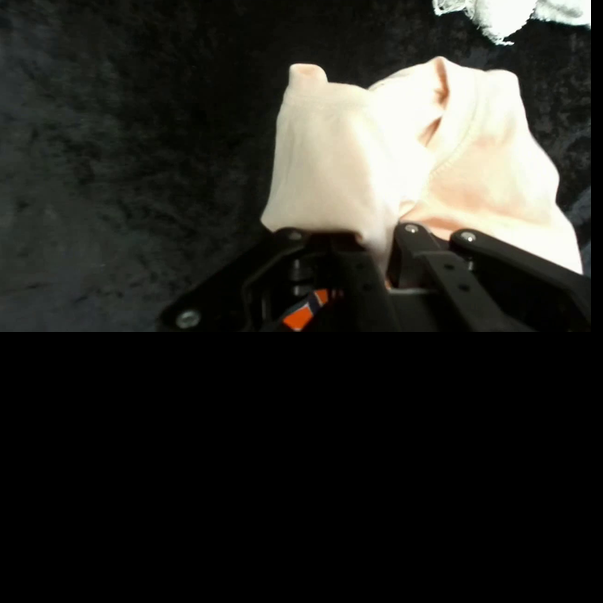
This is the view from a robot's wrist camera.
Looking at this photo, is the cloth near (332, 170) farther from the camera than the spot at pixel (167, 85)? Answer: Nope.
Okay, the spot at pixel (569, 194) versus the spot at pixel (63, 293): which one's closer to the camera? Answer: The spot at pixel (63, 293).
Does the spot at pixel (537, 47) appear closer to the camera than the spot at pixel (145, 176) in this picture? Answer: Nope.
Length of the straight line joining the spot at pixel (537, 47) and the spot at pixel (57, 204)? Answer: 38.1 centimeters.
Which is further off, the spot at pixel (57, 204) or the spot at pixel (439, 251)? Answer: The spot at pixel (57, 204).
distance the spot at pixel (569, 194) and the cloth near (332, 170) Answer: 27.0 centimeters.
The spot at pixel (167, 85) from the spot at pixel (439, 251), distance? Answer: 18.9 centimeters.
